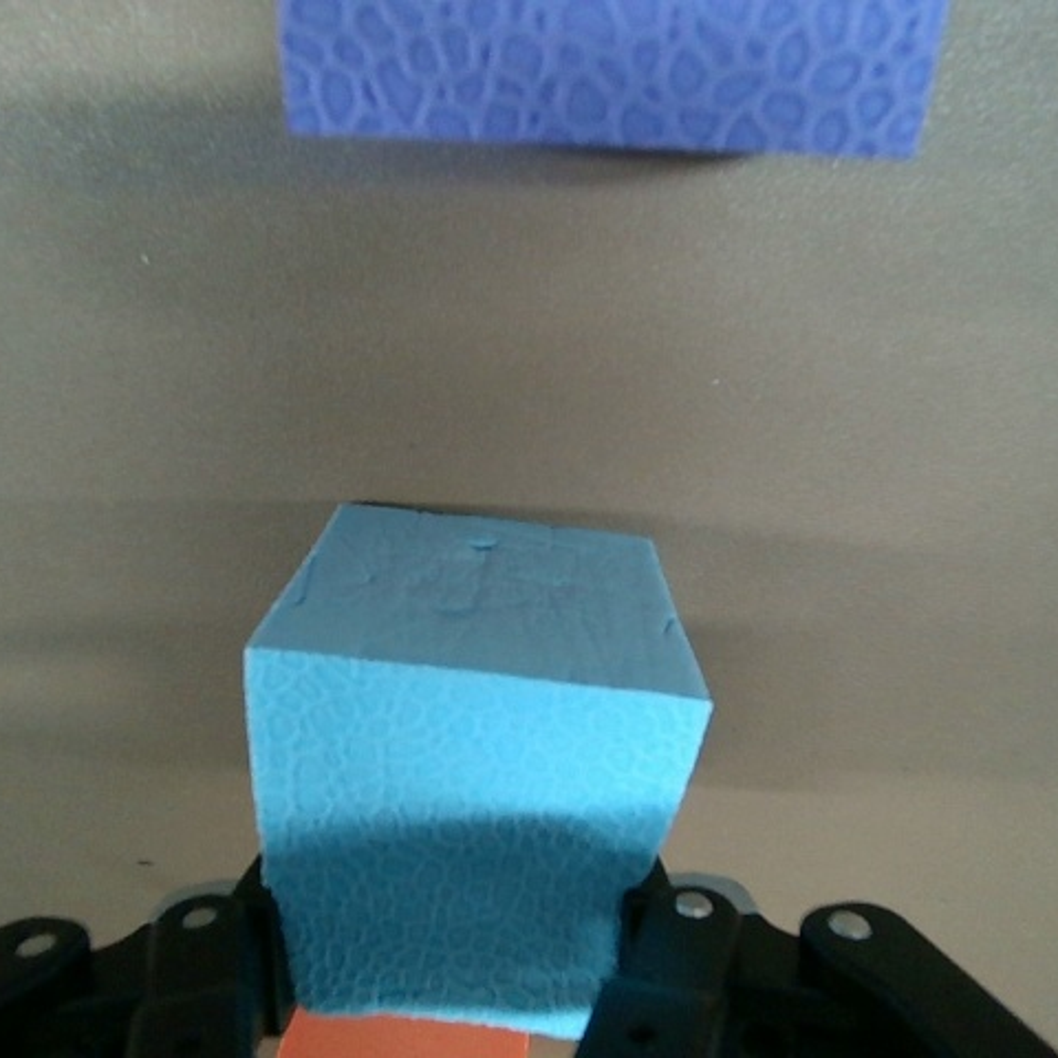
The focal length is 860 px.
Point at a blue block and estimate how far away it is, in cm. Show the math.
Location: (477, 693)
Endpoints: (249, 749), (681, 792)
Apparent size = √((681 − 249)² + (792 − 749)²) = 434 px
Actual size ≈ 5.8 cm
Depth = focal length × actual size / apparent size = 860 × 5.8 / 434 = 11.5 cm
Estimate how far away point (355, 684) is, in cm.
10.7
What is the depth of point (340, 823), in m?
0.115
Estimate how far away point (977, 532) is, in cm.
15.5
